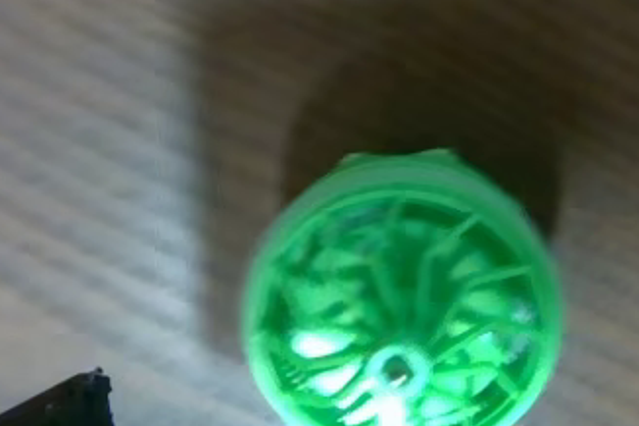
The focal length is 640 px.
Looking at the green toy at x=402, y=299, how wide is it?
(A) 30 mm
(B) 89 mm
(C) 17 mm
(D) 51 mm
D
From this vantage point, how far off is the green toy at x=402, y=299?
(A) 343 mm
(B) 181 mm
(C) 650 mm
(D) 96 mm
D
